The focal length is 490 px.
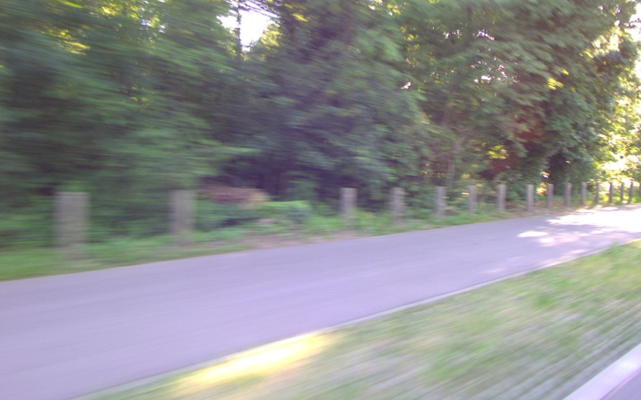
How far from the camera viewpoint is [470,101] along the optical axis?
597 inches

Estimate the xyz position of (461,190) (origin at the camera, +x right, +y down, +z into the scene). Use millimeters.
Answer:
(4105, -273, 14754)

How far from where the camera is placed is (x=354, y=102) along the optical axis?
10642 mm

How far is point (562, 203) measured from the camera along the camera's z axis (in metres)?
18.0

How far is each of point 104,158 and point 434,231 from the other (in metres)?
6.87

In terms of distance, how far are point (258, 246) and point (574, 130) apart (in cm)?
1663

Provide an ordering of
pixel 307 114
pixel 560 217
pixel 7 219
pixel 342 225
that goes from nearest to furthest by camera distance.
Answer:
pixel 7 219 < pixel 342 225 < pixel 307 114 < pixel 560 217

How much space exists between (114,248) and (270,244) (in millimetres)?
2559

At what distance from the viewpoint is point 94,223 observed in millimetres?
7381

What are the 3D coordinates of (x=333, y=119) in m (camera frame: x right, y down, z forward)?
(0.27, -1.72, 10.84)

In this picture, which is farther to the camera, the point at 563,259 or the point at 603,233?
the point at 603,233

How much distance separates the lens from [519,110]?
1570 centimetres

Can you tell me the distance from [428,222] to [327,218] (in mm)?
2837

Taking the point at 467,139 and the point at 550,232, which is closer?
the point at 550,232

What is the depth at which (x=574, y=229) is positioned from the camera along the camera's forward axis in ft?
39.5

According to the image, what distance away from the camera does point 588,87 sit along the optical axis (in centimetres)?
1744

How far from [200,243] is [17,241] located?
254 centimetres

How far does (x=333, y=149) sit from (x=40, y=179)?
6044mm

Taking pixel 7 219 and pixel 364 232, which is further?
pixel 364 232

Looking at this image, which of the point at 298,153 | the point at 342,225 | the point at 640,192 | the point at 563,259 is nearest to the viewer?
the point at 563,259

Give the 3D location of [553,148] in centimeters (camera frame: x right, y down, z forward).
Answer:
(794, -173, 1739)

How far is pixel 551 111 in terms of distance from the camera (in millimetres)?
17413

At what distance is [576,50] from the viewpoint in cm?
1713
